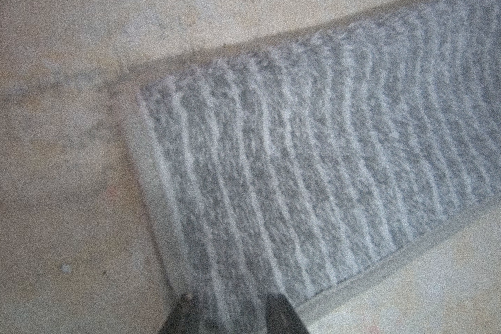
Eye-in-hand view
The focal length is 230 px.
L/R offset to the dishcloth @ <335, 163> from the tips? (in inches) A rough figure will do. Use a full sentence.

With respect to the gripper tips, the lateral displacement of the dishcloth @ <335, 163> is 2 inches to the right.

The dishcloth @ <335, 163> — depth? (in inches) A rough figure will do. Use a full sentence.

Looking through the camera, the dishcloth @ <335, 163> is about 5 inches away.

